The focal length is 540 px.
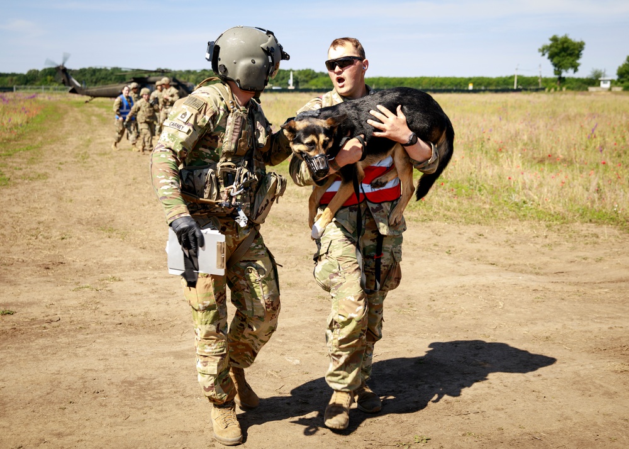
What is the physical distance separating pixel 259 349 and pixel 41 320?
3006 millimetres

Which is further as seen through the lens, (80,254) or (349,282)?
(80,254)

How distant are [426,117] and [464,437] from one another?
90.7 inches

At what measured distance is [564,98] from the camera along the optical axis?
30.3 m

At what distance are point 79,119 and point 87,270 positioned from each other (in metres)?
31.2

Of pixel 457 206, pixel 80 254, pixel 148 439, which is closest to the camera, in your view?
pixel 148 439

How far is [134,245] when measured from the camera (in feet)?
28.2

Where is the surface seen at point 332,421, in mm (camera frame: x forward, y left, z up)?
(3586, -118, -1300)

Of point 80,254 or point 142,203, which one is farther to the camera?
point 142,203

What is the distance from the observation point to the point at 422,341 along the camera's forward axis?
5.21 m

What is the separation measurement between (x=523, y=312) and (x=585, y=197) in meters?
5.12

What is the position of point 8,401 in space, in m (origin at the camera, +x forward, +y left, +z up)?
(3.93, 2.21, -1.28)

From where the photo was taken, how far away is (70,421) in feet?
12.1

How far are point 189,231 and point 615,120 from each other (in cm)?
1715

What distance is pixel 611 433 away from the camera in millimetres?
3459

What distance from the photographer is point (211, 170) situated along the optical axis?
345 cm

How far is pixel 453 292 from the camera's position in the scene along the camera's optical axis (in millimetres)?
6504

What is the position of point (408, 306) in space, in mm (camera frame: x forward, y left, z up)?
(6148, -1063, -928)

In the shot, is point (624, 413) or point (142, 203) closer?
point (624, 413)

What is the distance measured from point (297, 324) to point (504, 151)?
9800 millimetres

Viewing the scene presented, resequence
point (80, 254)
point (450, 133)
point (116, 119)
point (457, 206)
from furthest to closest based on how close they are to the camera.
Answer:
point (116, 119)
point (457, 206)
point (80, 254)
point (450, 133)

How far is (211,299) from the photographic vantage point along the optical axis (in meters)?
3.41

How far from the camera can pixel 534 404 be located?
153 inches
